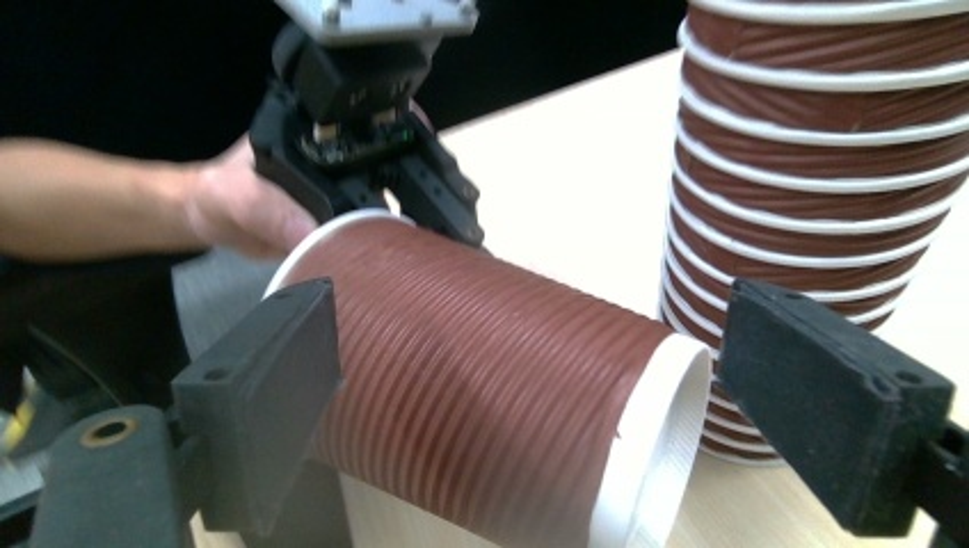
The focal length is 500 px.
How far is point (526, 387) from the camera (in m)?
0.118
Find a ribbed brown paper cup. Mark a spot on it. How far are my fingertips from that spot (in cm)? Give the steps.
Where the fingertips would meet: pixel (522, 302), depth ~ 11.2 cm
Ribbed brown paper cup: pixel (515, 412), depth ~ 11.7 cm
Forward = object depth - fingertip depth = 11.7 - 11.2 = 0.5 cm
Right of the fingertips ~ -0.1 cm
Down from the fingertips ~ 2.6 cm
Distance = sqrt(forward**2 + right**2 + down**2) = sqrt(0.5**2 + (-0.1)**2 + 2.6**2) = 2.6 cm
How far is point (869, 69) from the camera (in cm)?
11.7
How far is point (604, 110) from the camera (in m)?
0.532
